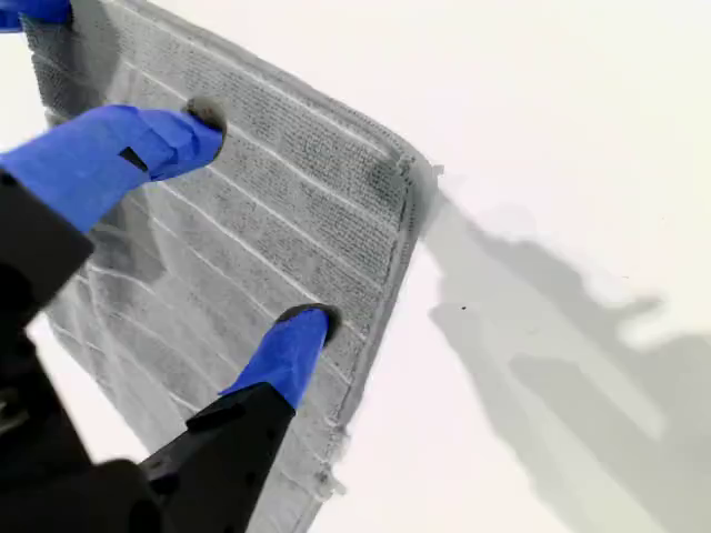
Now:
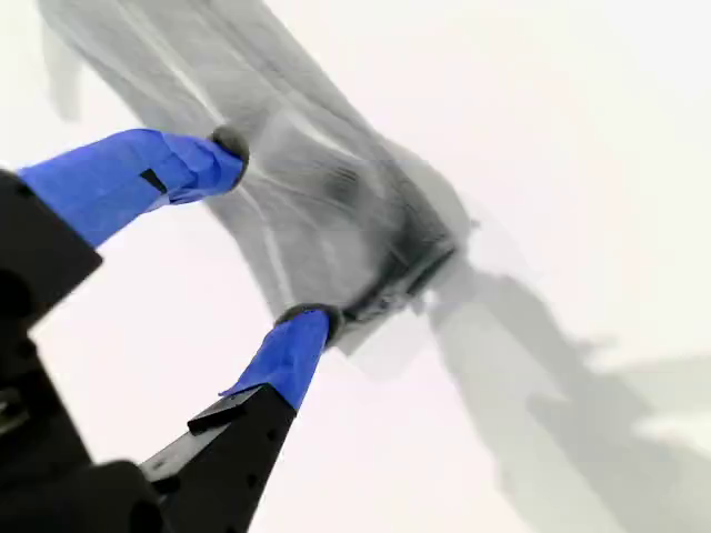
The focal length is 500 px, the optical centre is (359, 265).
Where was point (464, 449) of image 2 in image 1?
[601, 517]
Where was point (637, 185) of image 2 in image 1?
out of view
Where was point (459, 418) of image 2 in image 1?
[587, 478]
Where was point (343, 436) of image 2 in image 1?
[447, 511]
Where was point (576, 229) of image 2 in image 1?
[696, 214]
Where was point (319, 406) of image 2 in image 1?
[413, 478]
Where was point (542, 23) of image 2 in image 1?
out of view
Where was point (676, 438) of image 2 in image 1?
out of view
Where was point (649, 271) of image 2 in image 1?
out of view
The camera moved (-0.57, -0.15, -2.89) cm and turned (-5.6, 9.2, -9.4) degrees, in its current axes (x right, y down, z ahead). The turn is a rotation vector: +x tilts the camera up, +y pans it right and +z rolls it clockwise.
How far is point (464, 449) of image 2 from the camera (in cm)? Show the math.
In image 1: (601, 517)
Lens distortion: small
Corrected for the turn = (601, 517) rotated by (5.6, -9.2, 9.4) degrees = (465, 473)
Disparity in y = 473 - 449 = 24 px
Pixels from centre = 473 - 265 = 208 px
Depth = (focal length · move down - pixels from centre · move ahead) / disparity = (500 · (-0.15) - 208 · (-2.89)) / 24 = (-75 - (-601.12)) / 24 = 526.12 / 24 = 21.9 cm
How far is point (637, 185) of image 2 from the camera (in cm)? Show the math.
In image 1: out of view, so can't triangulate
Estimated depth ≈ 15.4 cm
